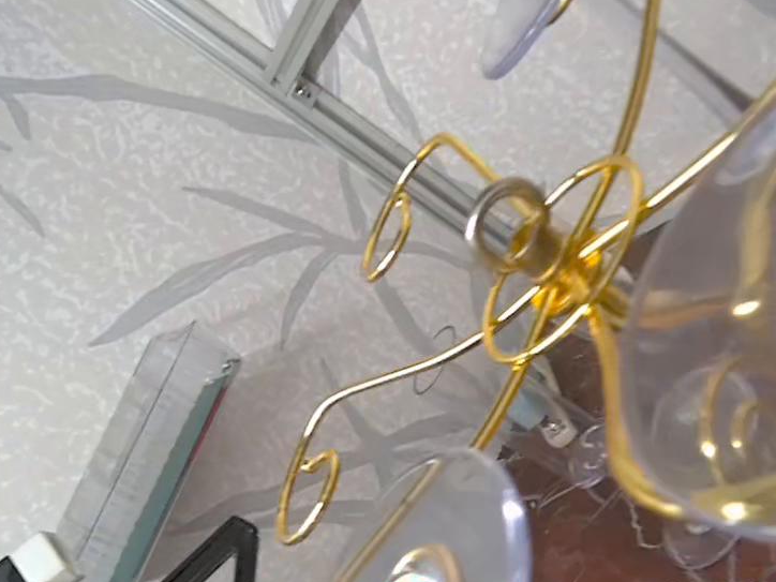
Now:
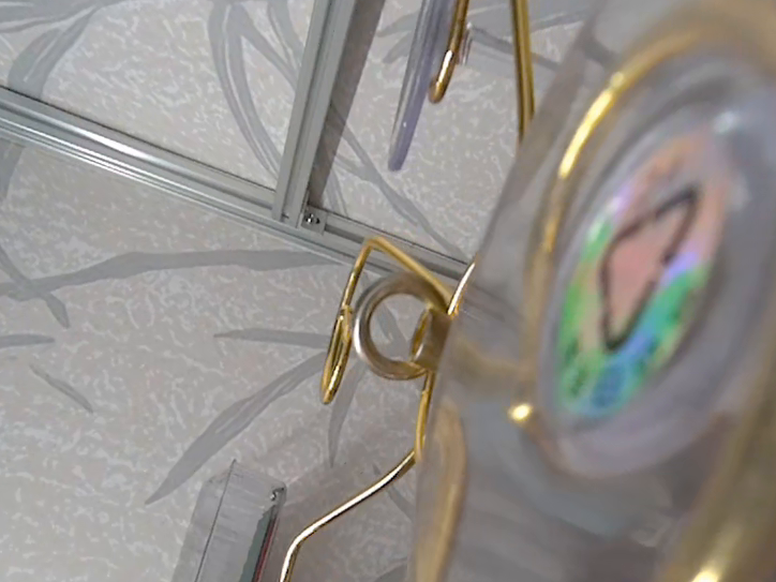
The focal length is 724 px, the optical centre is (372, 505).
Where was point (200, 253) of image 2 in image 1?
[181, 96]
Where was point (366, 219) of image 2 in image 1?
[357, 106]
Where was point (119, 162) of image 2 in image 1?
out of view
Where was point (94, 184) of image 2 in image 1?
out of view
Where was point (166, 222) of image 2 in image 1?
[150, 52]
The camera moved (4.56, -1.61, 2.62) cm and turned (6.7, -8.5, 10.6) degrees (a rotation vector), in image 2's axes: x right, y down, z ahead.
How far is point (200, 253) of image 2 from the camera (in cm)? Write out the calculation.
Match in image 1: (181, 96)
Lens distortion: small, but non-square pixels can throw off triangulation
Depth ≈ 81.2 cm
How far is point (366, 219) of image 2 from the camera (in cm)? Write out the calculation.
Match in image 1: (357, 106)
Lens distortion: small, but non-square pixels can throw off triangulation
Depth ≈ 82.0 cm
